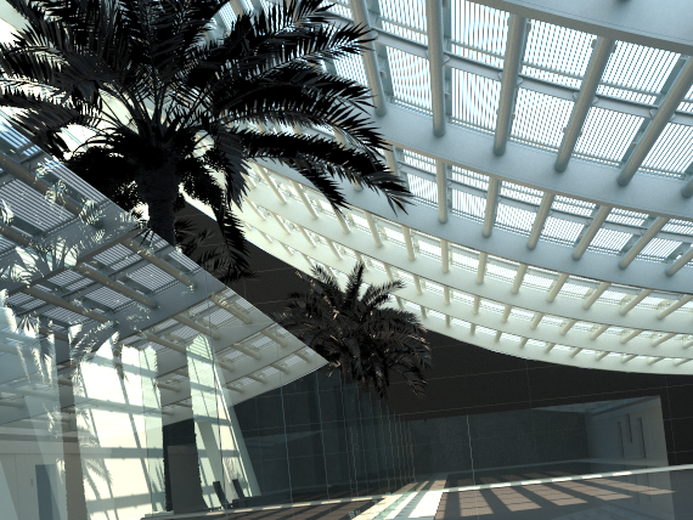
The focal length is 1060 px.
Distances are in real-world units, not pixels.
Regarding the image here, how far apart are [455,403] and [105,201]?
35.9 meters

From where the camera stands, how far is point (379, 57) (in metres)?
15.3

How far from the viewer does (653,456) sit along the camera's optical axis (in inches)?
1492

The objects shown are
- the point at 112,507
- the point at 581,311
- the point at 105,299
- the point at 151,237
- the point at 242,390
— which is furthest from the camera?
the point at 581,311

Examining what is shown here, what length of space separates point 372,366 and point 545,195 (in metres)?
20.5

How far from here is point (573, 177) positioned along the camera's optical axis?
1619cm

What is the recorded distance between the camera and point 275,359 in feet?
32.2

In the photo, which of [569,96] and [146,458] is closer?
[146,458]

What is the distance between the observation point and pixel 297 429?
10647 mm

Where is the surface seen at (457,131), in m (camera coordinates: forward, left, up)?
(16.50, -1.70, 1.92)

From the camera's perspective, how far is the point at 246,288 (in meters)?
41.9

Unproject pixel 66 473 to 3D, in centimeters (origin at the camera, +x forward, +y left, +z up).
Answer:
(421, 113, -86)

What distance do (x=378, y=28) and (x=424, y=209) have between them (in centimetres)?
908

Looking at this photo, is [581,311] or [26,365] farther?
[581,311]

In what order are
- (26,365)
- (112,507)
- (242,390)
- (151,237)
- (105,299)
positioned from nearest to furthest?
1. (26,365)
2. (112,507)
3. (105,299)
4. (151,237)
5. (242,390)

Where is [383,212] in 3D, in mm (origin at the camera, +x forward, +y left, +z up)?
(22637, -784, 983)

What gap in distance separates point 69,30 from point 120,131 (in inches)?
53.1

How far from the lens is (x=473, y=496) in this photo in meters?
30.7

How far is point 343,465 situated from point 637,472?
25.2m

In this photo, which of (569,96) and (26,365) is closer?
(26,365)

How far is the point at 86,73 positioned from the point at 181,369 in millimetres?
3930

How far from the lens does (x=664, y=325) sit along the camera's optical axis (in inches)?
1086

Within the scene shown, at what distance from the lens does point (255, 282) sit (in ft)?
138
